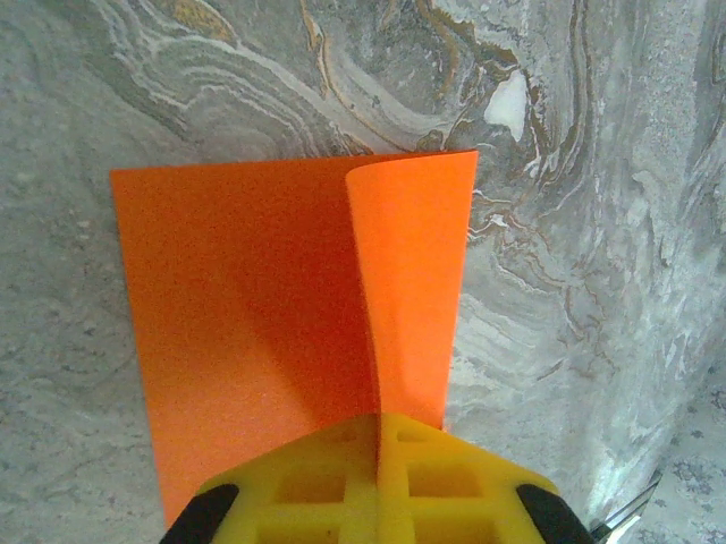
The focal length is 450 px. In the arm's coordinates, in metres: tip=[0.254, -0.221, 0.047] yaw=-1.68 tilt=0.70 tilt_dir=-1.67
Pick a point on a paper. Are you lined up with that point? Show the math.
Paper: at (248, 317)
Spot straight below the gripper: (297, 369)
Error right in the image: about -0.010 m
Error up in the image: about 0.019 m
Image right, in the arm's axes = (cos(yaw), sin(yaw)) = (cos(-1.68), sin(-1.68)) = (-0.109, -0.994)
Image up, in the arm's axes = (-sin(yaw), cos(yaw)) = (0.994, -0.109)
Move = error right * image right + error up * image up = -0.010 * (-0.109, -0.994) + 0.019 * (0.994, -0.109) = (0.020, 0.008) m
Target = tip + move = (0.254, -0.221) + (0.020, 0.008) = (0.274, -0.213) m
Length of the move = sqrt(0.020^2 + 0.008^2) = 0.022 m
Lined up (within 0.02 m)? 0.022 >= 0.02, so no
